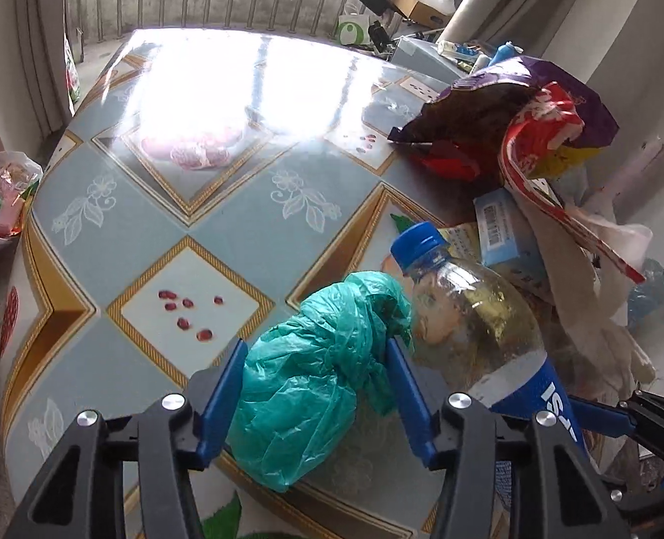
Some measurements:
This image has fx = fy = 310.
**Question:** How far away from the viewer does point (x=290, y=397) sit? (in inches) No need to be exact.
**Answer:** Its depth is about 4in.

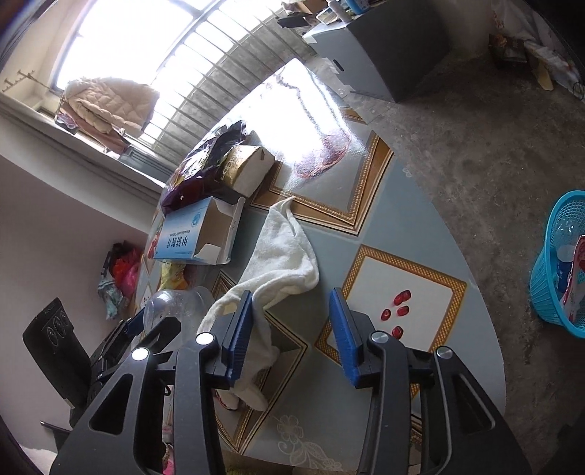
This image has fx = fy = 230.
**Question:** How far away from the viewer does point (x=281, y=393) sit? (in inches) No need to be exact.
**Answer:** Its depth is about 5in.

